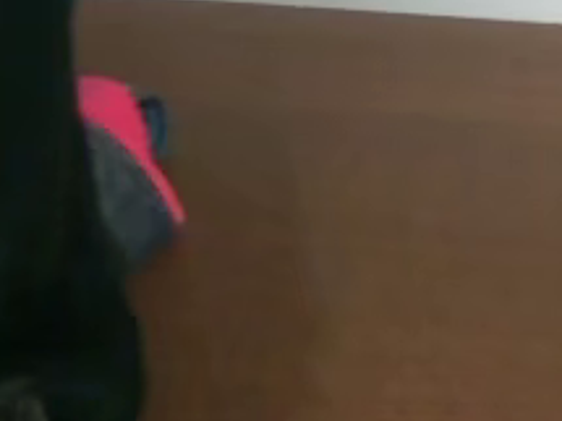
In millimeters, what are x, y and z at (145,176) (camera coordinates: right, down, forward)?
(-56, -15, 385)

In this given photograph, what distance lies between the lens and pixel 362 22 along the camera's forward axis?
0.606 meters

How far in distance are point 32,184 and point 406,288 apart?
16.3 cm

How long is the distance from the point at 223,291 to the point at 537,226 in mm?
148

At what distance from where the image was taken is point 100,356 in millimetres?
269

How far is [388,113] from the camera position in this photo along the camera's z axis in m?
0.497

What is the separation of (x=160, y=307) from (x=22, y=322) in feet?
0.403

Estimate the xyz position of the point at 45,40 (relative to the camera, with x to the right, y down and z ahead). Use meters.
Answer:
(-0.092, -0.069, 0.362)

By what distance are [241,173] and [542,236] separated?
15.9 centimetres

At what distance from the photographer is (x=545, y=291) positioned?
0.361 m

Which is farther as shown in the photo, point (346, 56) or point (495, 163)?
point (346, 56)

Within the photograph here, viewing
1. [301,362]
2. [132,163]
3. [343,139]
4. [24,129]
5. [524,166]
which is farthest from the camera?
[343,139]

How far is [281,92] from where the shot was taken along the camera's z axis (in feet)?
1.728

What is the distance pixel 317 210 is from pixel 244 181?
46 millimetres

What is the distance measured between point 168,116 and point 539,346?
0.265 meters

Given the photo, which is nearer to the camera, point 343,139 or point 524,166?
point 524,166

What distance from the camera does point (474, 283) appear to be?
14.58 inches

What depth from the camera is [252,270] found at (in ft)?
1.285

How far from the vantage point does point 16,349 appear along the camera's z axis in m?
0.256

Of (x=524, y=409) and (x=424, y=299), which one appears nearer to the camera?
(x=524, y=409)

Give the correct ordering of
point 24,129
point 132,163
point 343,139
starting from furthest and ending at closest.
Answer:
1. point 343,139
2. point 132,163
3. point 24,129

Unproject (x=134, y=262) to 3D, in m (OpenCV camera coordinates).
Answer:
(-0.060, 0.021, 0.389)

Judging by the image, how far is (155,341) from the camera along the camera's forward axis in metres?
0.361
